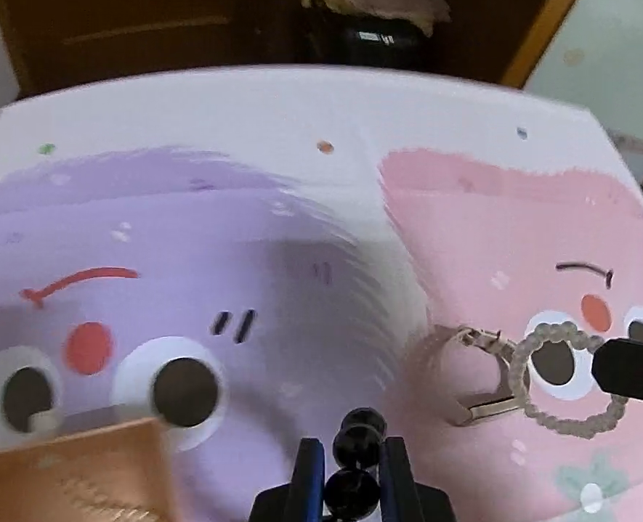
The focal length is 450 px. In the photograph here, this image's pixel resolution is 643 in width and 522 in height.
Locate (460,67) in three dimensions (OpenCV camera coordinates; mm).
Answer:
(312, -464, 946)

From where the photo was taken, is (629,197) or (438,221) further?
(629,197)

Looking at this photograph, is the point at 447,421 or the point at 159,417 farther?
the point at 447,421

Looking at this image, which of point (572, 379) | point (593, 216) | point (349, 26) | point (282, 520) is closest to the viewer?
point (282, 520)

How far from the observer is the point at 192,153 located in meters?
0.321

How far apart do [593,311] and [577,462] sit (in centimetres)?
12.4

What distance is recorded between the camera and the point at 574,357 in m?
0.280

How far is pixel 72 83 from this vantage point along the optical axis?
1.245 meters

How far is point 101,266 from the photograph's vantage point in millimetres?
263

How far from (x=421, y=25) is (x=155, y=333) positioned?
1.012 meters

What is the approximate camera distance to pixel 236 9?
47.28 inches

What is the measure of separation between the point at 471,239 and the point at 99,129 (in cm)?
30.5

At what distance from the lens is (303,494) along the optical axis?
0.086 metres

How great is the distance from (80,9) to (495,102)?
123.5 cm

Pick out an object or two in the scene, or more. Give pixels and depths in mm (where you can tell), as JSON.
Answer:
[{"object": "mat-covered table", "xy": [274, 110], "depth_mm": 357}, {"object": "silver watch-like band", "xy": [474, 372]}, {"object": "black bead bracelet", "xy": [355, 480]}]

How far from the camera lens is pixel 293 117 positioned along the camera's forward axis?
35.6 centimetres

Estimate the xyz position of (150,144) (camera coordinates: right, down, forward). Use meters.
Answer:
(-0.131, -0.094, 0.321)

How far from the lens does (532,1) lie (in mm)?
667
